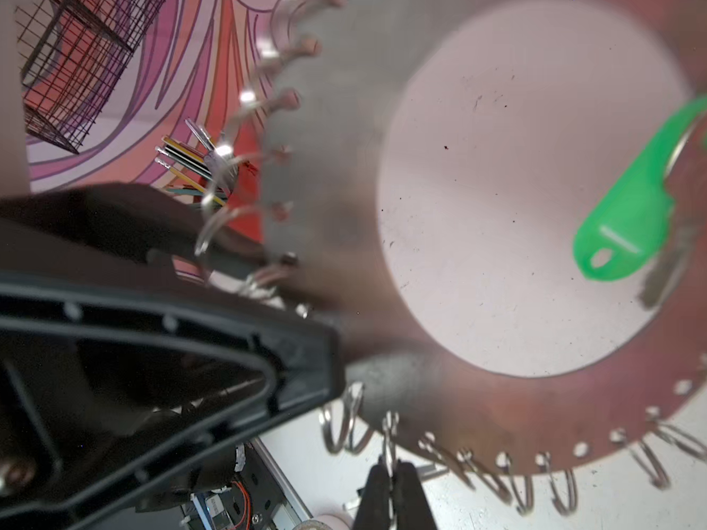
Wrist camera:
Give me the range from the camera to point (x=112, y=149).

55.2 cm

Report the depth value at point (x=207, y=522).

46.8 cm

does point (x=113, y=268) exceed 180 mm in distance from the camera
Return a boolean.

False

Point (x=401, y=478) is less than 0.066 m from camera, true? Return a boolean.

False

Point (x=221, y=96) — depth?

61.1 cm

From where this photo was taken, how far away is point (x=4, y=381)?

7.6 cm

